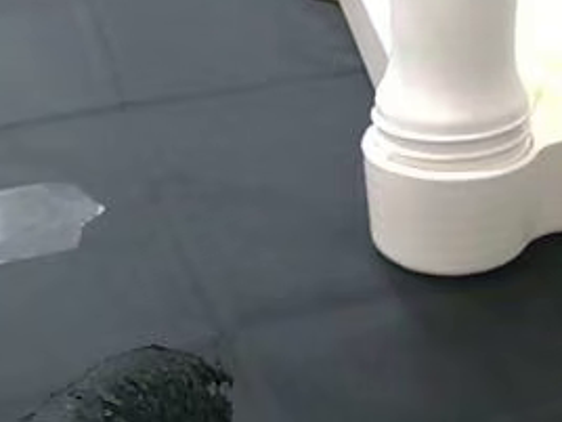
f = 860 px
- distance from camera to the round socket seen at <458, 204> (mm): 219
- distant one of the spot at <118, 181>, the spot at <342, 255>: spot at <118, 181>
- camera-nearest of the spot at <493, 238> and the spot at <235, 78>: spot at <493, 238>
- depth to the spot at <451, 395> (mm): 187
